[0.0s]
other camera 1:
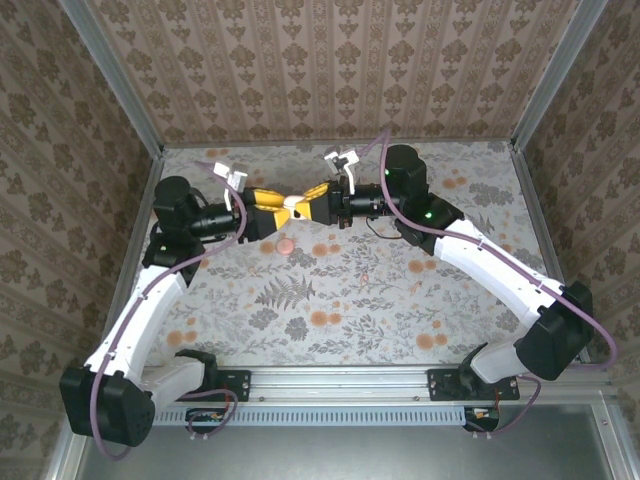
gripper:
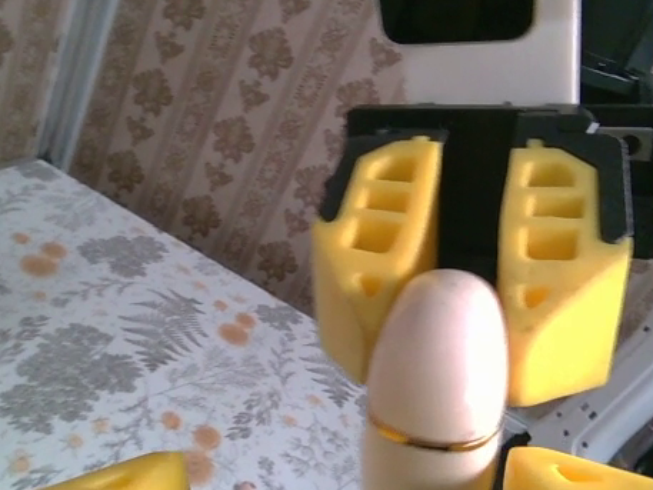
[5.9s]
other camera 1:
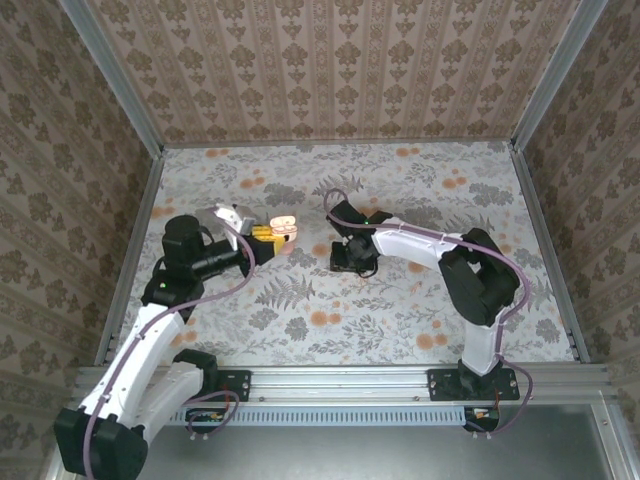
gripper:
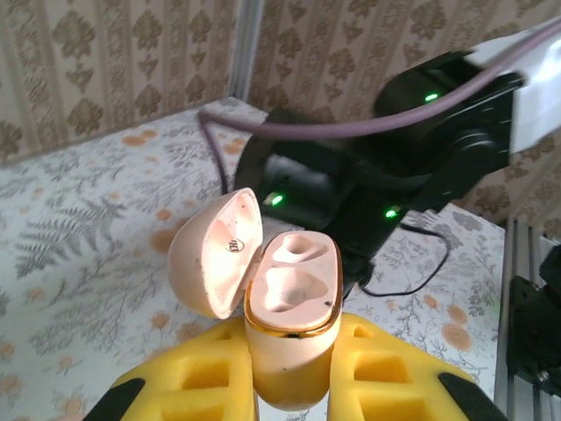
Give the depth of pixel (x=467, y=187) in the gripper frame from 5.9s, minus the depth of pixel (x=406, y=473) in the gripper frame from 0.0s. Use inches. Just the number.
4.6

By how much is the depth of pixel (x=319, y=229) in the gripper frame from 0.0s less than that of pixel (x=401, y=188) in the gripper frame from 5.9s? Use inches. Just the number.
3.3

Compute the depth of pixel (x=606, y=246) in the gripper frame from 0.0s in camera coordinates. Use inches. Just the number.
4.3

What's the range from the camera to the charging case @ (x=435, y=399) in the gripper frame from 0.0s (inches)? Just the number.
3.5

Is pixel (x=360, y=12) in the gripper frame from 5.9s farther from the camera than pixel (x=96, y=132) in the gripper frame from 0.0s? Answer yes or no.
No

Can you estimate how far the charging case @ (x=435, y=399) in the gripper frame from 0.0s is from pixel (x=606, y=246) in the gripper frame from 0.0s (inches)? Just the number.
2.0

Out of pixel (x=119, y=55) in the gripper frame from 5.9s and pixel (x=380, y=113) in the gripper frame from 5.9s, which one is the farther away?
pixel (x=119, y=55) in the gripper frame from 5.9s

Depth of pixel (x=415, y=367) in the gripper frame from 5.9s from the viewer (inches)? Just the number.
2.5

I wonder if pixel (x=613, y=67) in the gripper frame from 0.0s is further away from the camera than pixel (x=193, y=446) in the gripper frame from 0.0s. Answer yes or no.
No

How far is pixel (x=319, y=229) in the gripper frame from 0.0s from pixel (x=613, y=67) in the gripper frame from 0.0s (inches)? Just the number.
6.4

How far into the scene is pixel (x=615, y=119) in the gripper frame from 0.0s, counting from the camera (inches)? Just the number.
6.3

